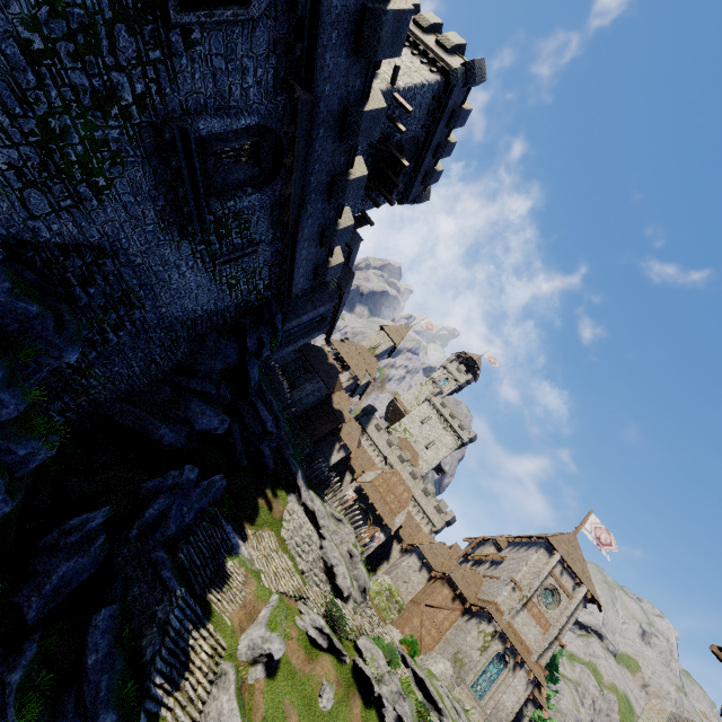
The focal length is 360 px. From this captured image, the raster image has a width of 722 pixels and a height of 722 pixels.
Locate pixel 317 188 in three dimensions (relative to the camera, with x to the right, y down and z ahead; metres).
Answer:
(-1.96, -7.77, 16.31)

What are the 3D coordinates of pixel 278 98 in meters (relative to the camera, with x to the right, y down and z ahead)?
(-2.81, -8.88, 12.22)

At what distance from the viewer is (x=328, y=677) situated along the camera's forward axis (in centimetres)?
1933

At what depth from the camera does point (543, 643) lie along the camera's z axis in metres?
30.3

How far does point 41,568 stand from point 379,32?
2273 cm

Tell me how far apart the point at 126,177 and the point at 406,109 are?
17845mm

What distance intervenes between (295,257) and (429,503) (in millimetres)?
46074

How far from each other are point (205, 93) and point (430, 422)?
61079 mm

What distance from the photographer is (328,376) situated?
37094 mm

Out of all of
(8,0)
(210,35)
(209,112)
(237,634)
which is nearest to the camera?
(8,0)

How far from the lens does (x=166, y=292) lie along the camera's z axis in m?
16.3

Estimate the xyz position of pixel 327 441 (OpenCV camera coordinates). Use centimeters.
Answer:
(-369, 894, 4000)

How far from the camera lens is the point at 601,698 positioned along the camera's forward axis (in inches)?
2682

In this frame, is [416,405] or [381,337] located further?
[416,405]

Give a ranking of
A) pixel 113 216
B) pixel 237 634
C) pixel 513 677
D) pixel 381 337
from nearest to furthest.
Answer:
pixel 113 216
pixel 237 634
pixel 513 677
pixel 381 337

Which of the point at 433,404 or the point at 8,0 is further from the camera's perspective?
the point at 433,404

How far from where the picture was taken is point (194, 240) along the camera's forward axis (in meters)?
14.9

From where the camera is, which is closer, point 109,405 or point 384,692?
point 109,405

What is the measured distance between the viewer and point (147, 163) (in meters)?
11.3

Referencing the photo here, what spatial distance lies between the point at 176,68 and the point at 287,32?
3489 mm

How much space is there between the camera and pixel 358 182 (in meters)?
16.8

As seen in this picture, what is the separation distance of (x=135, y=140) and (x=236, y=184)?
13.8 ft

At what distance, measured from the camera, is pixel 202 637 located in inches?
611
